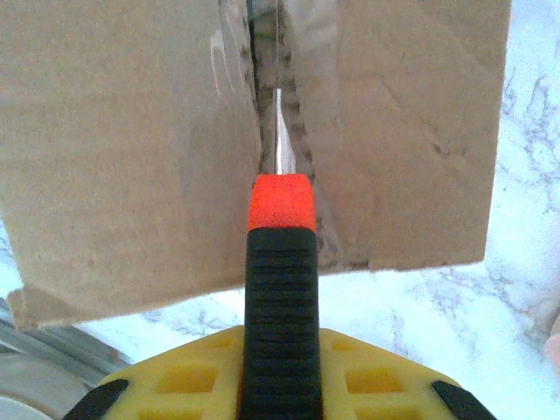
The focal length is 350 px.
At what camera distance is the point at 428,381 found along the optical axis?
0.067 m

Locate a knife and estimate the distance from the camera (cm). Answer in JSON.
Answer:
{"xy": [280, 262], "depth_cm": 7.0}

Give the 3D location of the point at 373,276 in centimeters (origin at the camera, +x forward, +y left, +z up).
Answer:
(28.8, -7.8, -5.4)

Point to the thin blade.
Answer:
(279, 144)

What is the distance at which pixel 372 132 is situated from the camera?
0.092 meters

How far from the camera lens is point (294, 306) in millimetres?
68

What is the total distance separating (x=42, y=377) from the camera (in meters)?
0.236

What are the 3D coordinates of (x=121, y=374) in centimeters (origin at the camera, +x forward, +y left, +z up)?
(6.8, 3.2, -3.2)

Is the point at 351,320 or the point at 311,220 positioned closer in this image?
the point at 311,220

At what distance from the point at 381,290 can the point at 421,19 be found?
0.241m

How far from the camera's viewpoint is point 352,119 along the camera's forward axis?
0.091 m

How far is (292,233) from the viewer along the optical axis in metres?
0.072

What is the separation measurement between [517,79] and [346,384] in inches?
11.38

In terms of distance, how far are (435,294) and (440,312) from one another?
0.020m

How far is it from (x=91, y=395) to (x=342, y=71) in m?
0.090

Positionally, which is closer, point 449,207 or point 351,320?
point 449,207

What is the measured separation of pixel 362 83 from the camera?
89mm

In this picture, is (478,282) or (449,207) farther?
(478,282)

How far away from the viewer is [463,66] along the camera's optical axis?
0.297 feet
